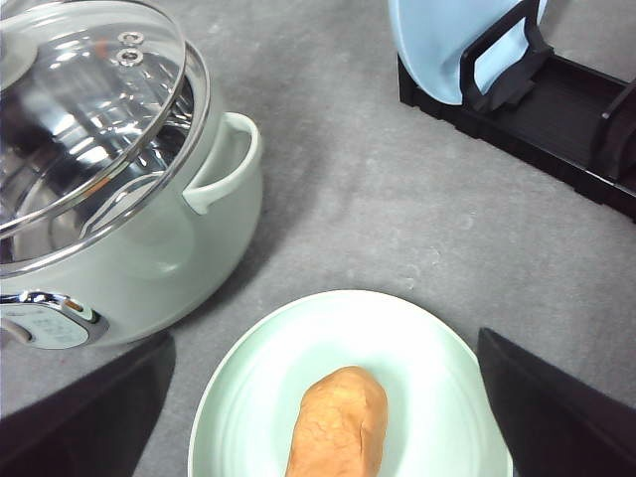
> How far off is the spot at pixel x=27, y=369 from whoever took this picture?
38 centimetres
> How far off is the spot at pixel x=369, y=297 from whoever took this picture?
33 centimetres
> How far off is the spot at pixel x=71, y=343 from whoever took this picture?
31 centimetres
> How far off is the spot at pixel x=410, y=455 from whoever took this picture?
29 centimetres
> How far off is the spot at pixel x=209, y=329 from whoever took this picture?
37 centimetres
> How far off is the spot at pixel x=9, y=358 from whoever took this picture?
38 centimetres
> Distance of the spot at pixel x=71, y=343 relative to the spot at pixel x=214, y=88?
20 centimetres
